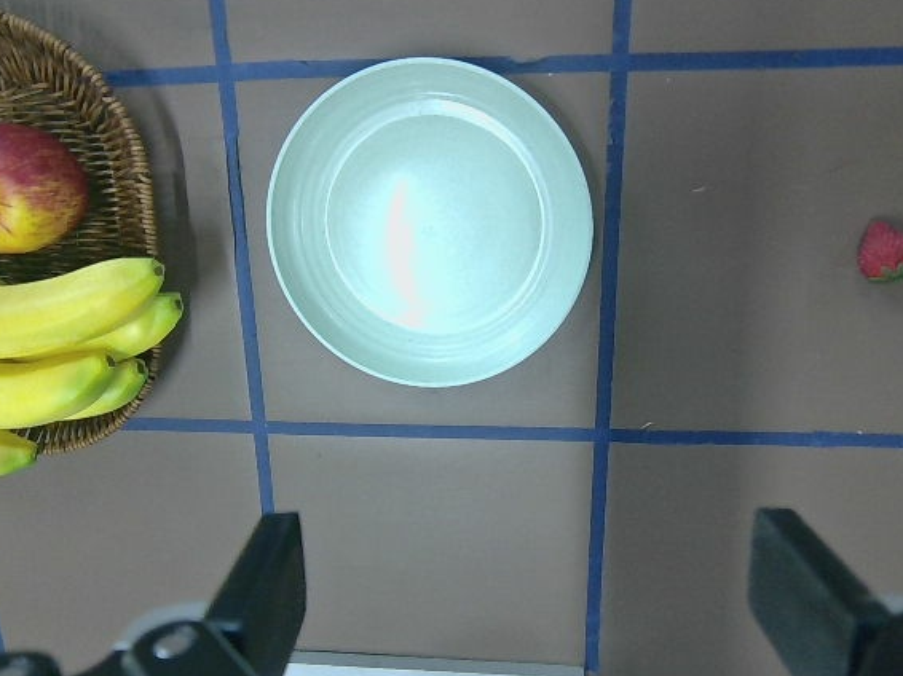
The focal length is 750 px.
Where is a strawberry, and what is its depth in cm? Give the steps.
Pixel: (886, 257)
Edge pixels: (888, 224), (888, 281)
Size in pixels = 281 - 224 = 57 px
True size ≈ 3.4 cm
Depth = focal length × true size / size in pixels = 750 × 3.4 / 57 = 44.7 cm
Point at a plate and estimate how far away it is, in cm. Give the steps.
Pixel: (433, 225)
Edge pixels: (312, 105), (546, 340)
Size in pixels = √((546 - 312)² + (340 - 105)²) = 332 px
True size ≈ 19.8 cm
Depth = focal length × true size / size in pixels = 750 × 19.8 / 332 = 44.7 cm
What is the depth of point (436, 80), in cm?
43.1
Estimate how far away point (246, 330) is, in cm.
50.7
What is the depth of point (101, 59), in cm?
46.3
